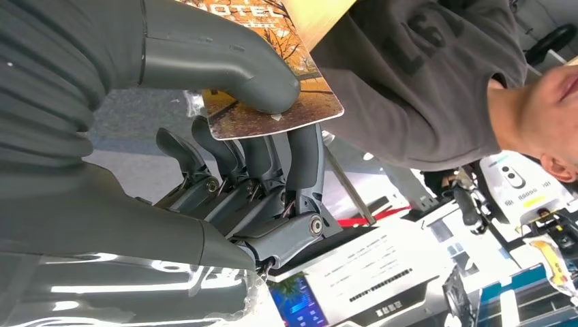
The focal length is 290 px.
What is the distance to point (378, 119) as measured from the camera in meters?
0.492

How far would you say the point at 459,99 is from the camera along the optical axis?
19.54 inches
